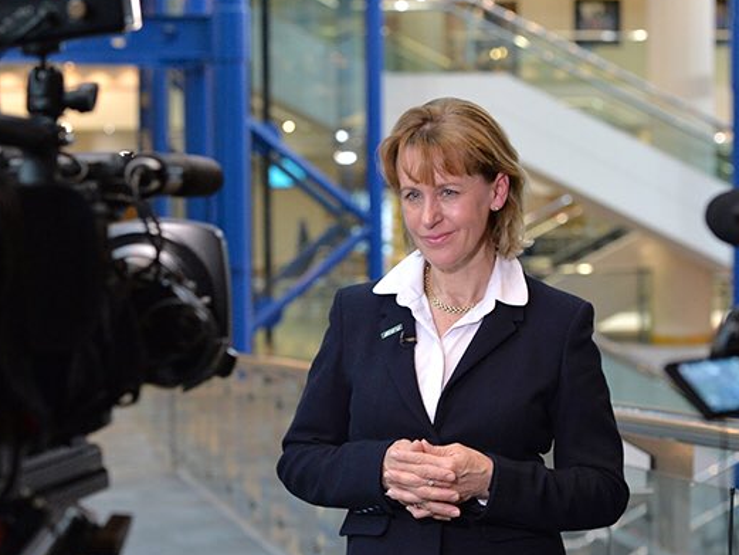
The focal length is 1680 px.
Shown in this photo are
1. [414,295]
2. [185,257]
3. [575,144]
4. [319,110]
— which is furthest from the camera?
[575,144]

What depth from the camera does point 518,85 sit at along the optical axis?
53.2 feet

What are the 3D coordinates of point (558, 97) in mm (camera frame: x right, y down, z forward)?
(1843, -1759, 16372)

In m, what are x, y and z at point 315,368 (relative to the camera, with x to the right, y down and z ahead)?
(-0.08, 0.14, 2.63)

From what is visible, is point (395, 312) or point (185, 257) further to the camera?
point (395, 312)

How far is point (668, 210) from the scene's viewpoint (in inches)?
645

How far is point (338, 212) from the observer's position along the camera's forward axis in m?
12.7

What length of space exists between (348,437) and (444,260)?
32 centimetres

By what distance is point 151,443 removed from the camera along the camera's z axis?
8.35 feet

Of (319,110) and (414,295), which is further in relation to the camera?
(319,110)

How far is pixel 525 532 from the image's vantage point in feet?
8.12

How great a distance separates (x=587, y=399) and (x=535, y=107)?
1397cm

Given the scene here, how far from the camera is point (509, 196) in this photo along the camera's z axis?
2.57m

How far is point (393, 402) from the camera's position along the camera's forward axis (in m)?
2.52

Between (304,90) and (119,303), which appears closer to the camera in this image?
(119,303)

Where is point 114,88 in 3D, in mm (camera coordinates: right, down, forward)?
(-2453, -1812, 16178)

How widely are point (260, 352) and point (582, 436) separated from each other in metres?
11.3

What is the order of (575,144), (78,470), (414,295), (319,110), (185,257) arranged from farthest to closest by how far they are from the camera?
(575,144), (319,110), (414,295), (185,257), (78,470)

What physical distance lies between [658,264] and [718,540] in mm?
14194

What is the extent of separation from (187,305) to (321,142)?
1170 centimetres

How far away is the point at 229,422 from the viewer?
6.34 metres

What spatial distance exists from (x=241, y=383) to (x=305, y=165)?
493cm

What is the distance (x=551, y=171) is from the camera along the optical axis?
52.9 ft
